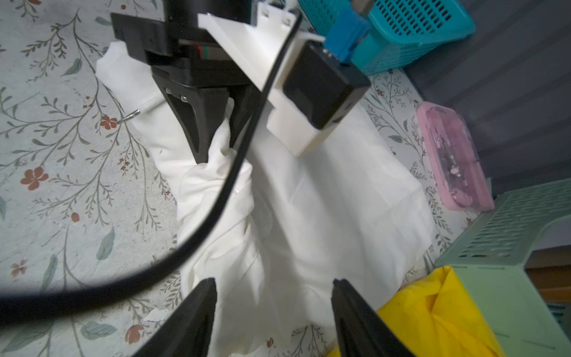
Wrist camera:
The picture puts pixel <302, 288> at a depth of 21 cm.
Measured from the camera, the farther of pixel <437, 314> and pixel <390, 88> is pixel <390, 88>.
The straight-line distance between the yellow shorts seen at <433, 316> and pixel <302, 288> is 18 cm.
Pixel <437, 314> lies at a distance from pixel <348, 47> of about 31 cm.
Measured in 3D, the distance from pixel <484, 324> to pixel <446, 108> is 34 cm.
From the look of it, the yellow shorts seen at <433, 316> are 26 cm from the camera.
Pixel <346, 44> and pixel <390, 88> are 38 cm apart.
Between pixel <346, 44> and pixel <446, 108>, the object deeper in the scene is pixel <446, 108>.
